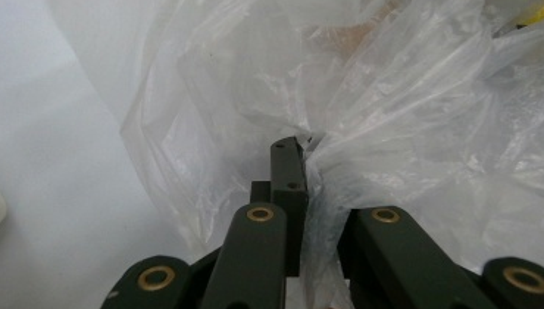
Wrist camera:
The spot at pixel <138, 131> — depth (inches)? Reply in plain English.
The camera is 4.6 inches from the spot at pixel <138, 131>.
camera distance: the spot at pixel <394, 247> less than the spot at pixel <127, 177>? Reply YES or NO.
YES
how far apart the spot at pixel <127, 177> and the spot at pixel <374, 219>
[inches] Reply in plain English.
It's about 3.0 inches.
Of the two, the spot at pixel <374, 219> and the spot at pixel <6, 194>, which one is farther back? Reply in plain English.
The spot at pixel <6, 194> is further.
What distance is there between the spot at pixel <219, 130> and the spot at pixel <6, 194> (inches)? Reply in plain English.
Somewhere around 3.0 inches.
